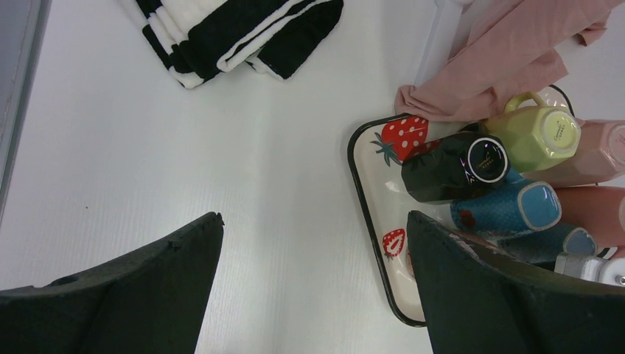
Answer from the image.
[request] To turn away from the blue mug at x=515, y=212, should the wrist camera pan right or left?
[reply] left
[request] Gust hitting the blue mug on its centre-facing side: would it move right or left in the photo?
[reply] right
